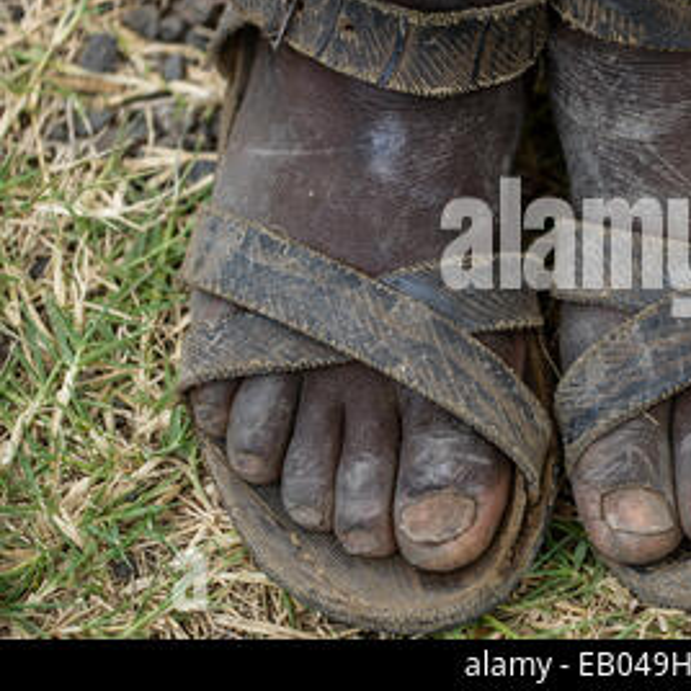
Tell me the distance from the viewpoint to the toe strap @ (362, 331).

50.8 cm

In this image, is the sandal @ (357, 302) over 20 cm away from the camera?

yes

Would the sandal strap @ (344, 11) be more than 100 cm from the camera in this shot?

no

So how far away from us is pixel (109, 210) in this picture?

58.5 cm

